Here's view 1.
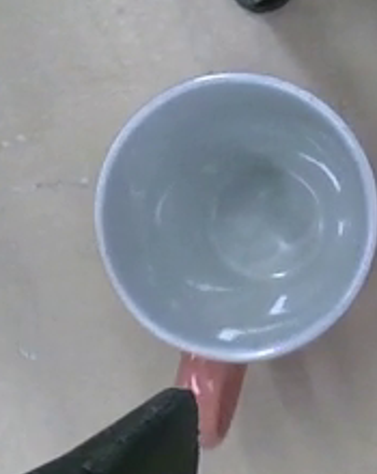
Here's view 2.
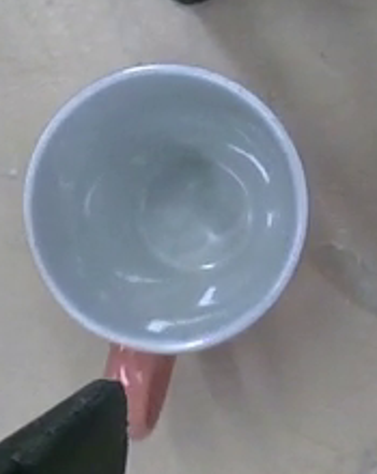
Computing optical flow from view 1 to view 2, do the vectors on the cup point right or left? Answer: left
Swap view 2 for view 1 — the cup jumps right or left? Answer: right
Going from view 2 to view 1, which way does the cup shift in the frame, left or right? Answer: right
